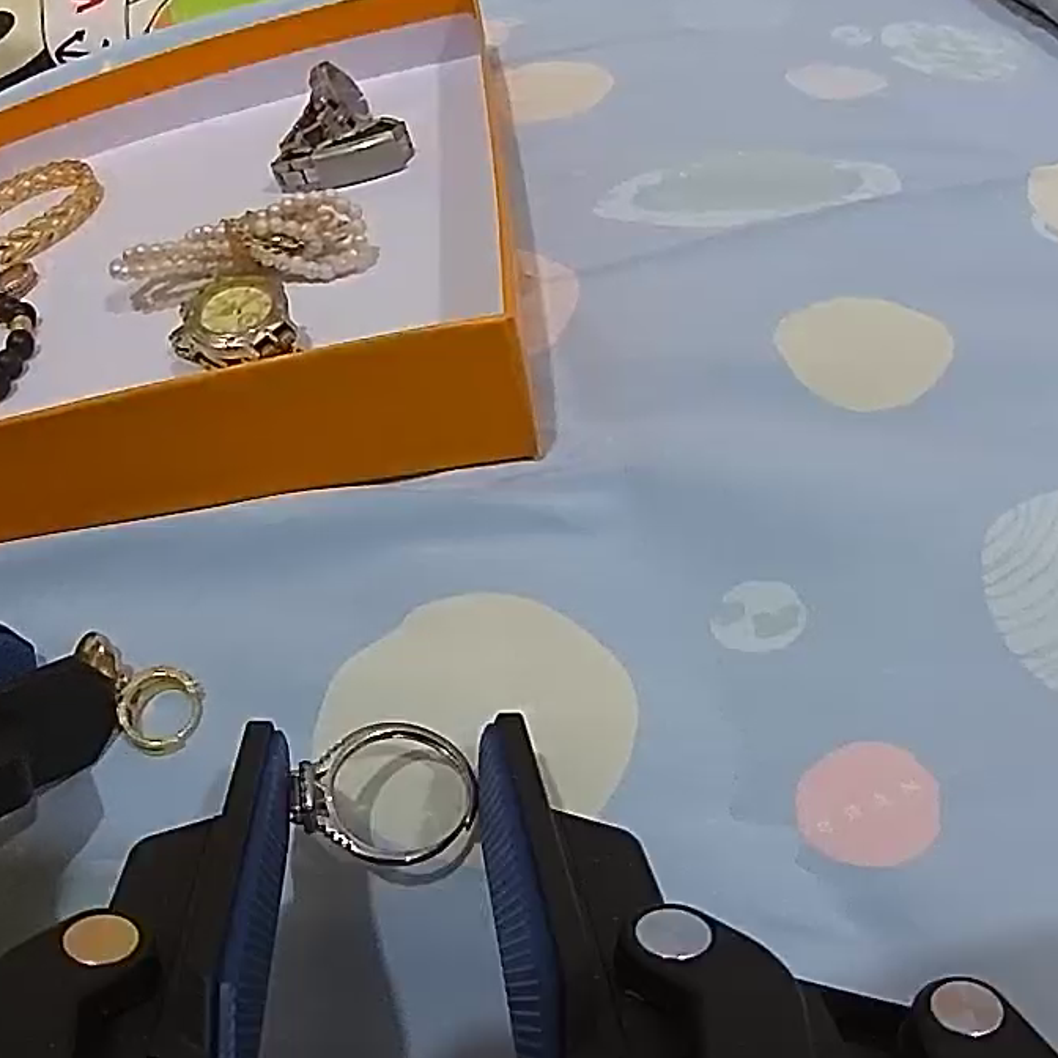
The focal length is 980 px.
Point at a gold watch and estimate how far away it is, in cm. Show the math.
Pixel: (235, 318)
Edges: (176, 328), (289, 309)
Span in pixels = √((289 − 176)² + (328 − 309)²) = 115 px
Real span ≈ 2.5 cm
Distance from the camera = focal length × real span ÷ span in pixels = 980 × 2.5 ÷ 115 = 21.3 cm
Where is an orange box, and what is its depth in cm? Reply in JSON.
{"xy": [419, 383], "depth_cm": 16.3}
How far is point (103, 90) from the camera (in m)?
0.325
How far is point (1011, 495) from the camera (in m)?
0.138
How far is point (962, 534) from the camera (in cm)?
13.7
